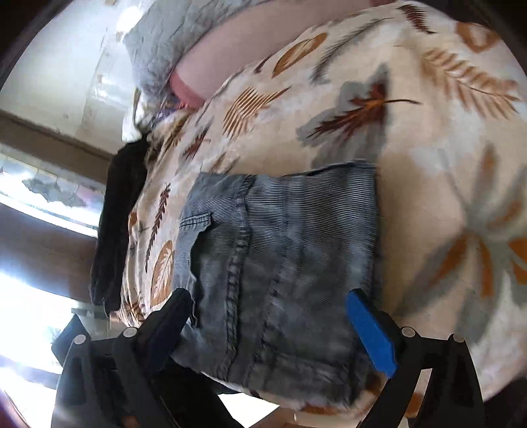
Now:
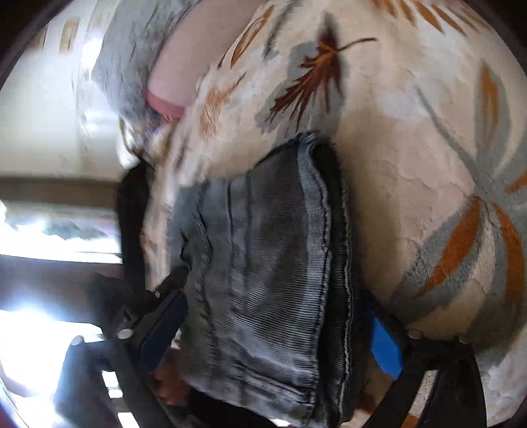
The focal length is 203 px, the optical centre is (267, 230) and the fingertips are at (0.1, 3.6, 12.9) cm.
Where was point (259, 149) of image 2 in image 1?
[297, 160]
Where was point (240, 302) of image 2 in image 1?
[287, 289]
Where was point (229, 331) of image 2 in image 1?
[265, 316]
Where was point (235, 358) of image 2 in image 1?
[267, 342]
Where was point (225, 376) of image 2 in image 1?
[252, 359]
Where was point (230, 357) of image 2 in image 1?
[256, 341]
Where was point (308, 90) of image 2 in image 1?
[355, 124]
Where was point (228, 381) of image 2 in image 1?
[254, 365]
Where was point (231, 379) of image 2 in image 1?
[258, 363]
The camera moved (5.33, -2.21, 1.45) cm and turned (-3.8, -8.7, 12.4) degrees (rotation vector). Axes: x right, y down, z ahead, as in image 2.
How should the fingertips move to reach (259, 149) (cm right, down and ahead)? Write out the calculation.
Same point in image 1: (297, 160)
Lens distortion: small
With the camera's turn undone = (297, 160) rotated by (3.8, 8.7, -12.4) degrees = (312, 134)
Parallax in x = 312 - 259 = 53 px
Pixels from centre = 312 - 267 = 45 px
Depth = (focal length · move right - pixels from centre · move ahead) / parallax = (203 · 5.33 - 45 · 1.45) / 53 = (1081.99 - 65.25) / 53 = 1016.74 / 53 = 19.2 cm
Right of the camera ≈ -0.7 cm
Down from the camera ≈ -8.0 cm
From the fingertips = (right, down, depth) - fingertips = (-0.7, -8.0, 19.2) - (0.1, 3.6, 12.9) = (-0.8, -11.6, 6.3) cm
Is that point where the fingertips would close? no
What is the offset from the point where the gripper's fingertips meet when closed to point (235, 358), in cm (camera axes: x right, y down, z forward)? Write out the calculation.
Same point in image 1: (267, 342)
Lens distortion: too large to triangulate
Estimated depth ≈ 12.8 cm
Right of the camera ≈ -2.4 cm
Down from the camera ≈ 9.6 cm
From the fingertips = (right, down, depth) - fingertips = (-2.4, 9.6, 12.8) - (0.1, 3.6, 12.9) = (-2.5, 6.0, -0.1) cm
Is that point where the fingertips would close? no
